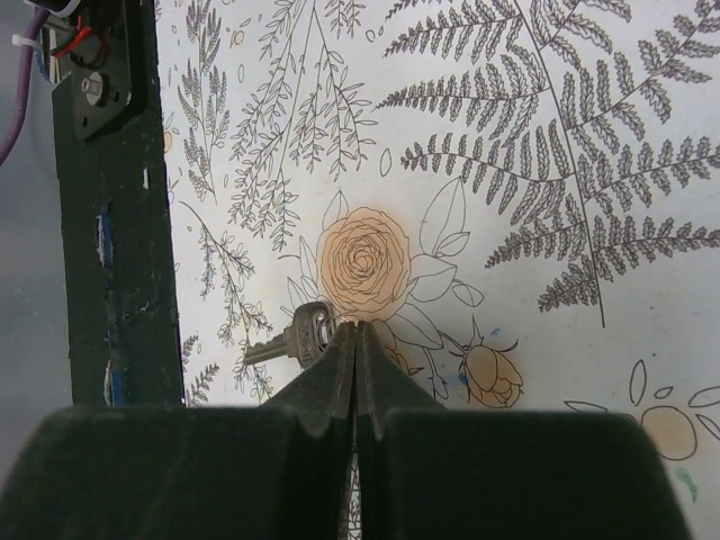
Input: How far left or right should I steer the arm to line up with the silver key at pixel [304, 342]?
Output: 2.0 centimeters to the left
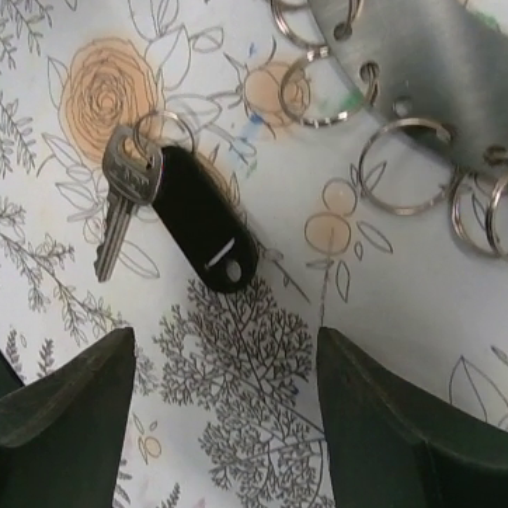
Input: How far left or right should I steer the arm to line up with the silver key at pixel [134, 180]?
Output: 2.8 centimeters to the left
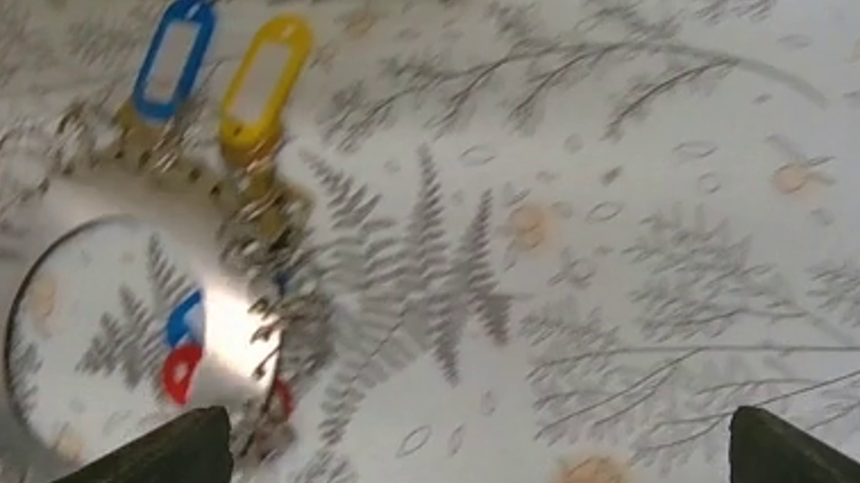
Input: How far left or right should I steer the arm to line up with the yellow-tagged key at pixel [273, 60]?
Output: 7.3 centimeters to the left
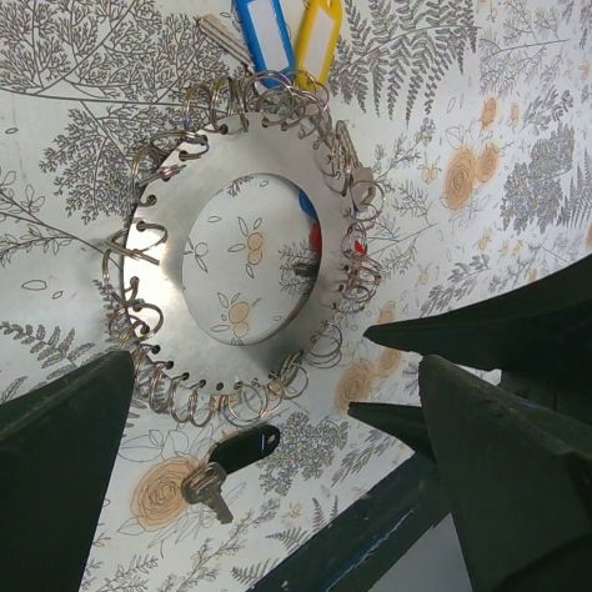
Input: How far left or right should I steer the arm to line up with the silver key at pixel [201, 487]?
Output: 4.0 centimeters to the left
